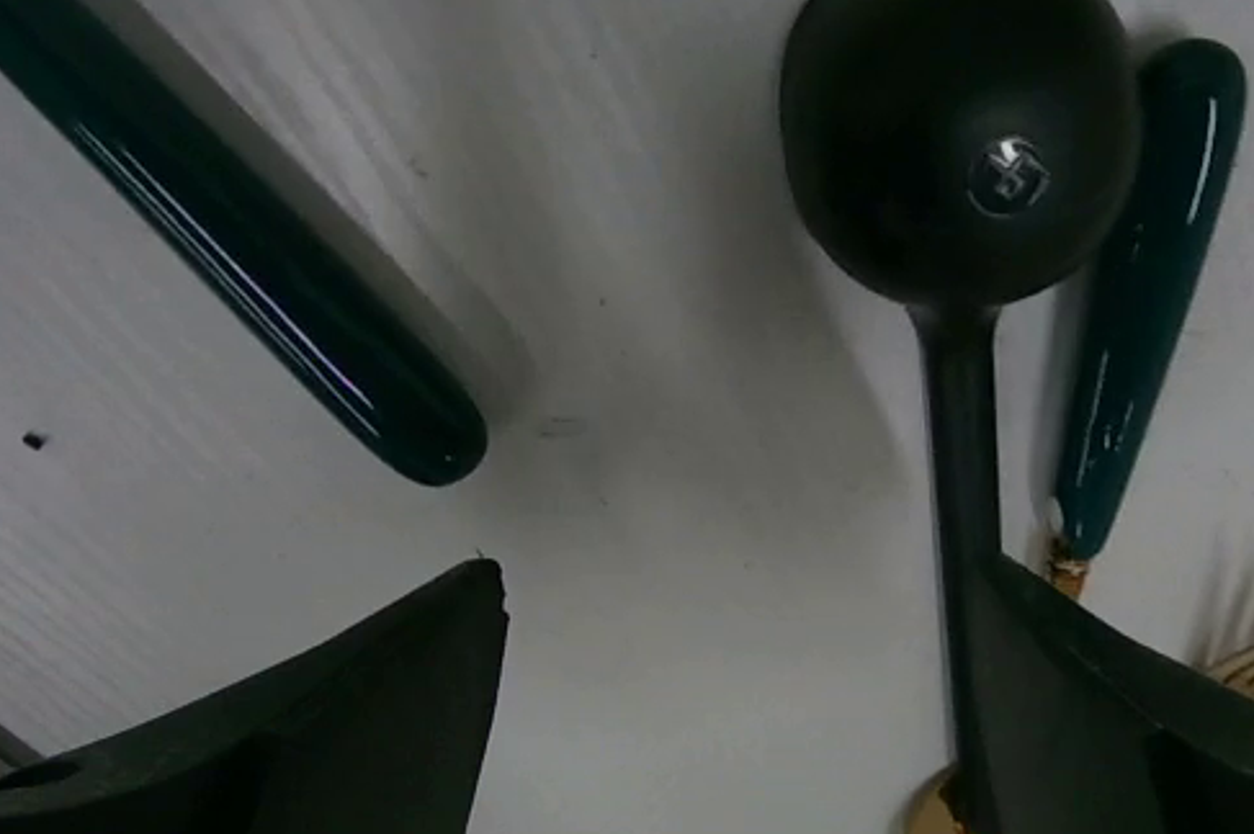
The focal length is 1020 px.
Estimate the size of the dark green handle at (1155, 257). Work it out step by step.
Physical size: about 8.2 cm
Edge pixels: (1087, 559), (1204, 42)
Size in pixels = sqrt((1204 - 1087)^2 + (559 - 42)^2) = 530 px
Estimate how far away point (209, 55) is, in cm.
12.4
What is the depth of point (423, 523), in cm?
16.3
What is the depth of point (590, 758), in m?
0.195
